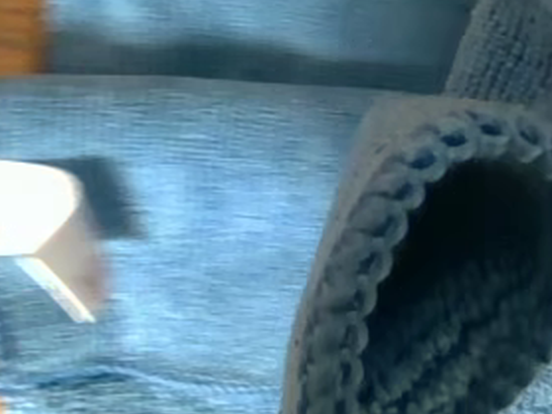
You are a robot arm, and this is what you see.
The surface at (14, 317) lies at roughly 146 mm from the camera.
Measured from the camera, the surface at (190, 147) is 131 mm away.
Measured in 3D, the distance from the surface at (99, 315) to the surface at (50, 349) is 14 mm.
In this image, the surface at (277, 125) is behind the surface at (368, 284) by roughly 59 mm.
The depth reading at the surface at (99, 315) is 145 mm.
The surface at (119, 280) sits 143 mm from the camera.
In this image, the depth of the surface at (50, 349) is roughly 148 mm.
